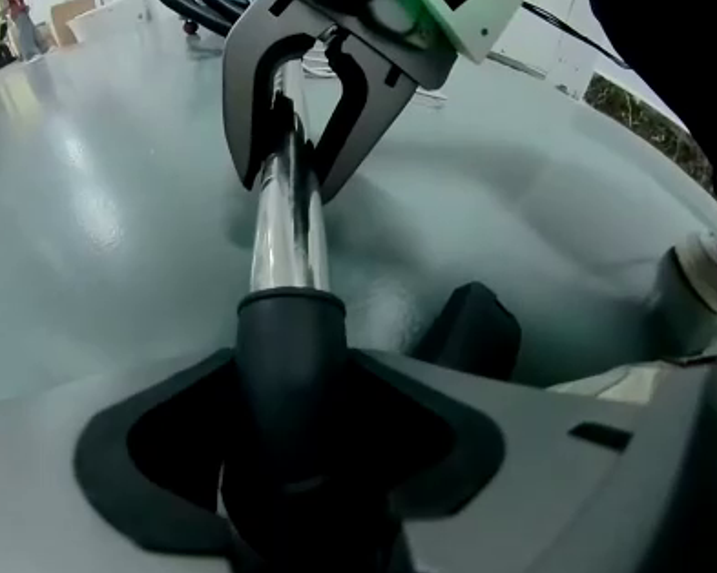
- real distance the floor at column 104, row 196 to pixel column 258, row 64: 21.9 cm
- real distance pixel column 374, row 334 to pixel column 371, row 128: 12.5 cm
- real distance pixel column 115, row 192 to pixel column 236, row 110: 19.0 cm
